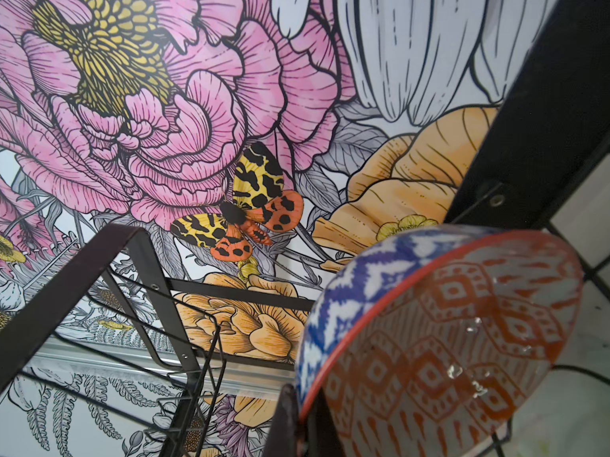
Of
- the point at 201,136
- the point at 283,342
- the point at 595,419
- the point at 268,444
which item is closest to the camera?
the point at 268,444

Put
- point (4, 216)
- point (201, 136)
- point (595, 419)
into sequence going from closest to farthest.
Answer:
point (595, 419), point (201, 136), point (4, 216)

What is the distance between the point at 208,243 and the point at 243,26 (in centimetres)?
19.7

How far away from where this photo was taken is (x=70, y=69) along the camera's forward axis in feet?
0.662

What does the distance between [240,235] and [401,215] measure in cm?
16.4

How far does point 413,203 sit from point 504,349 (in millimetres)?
141

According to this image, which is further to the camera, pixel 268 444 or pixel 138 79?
pixel 138 79

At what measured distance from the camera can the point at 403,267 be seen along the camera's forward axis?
6.6 cm

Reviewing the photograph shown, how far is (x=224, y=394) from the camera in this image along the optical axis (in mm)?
485

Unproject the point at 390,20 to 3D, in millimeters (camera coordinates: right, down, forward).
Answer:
(50, -114, 164)

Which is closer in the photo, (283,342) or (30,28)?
(30,28)

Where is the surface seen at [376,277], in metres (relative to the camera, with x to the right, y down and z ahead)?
(0.018, 0.012, 0.068)

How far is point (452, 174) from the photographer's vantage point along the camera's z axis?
0.218m

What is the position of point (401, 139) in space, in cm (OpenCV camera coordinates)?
(7.3, -6.2, 20.6)

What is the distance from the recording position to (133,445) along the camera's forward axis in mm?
420

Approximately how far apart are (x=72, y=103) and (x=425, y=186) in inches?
11.56

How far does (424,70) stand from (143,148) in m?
0.227

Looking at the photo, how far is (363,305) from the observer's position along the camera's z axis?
65 millimetres

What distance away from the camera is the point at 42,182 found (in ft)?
0.891

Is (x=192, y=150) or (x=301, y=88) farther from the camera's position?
(x=192, y=150)

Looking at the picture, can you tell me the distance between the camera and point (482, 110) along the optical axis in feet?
0.615

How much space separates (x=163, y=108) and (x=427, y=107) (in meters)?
0.196

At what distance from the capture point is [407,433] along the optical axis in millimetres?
114
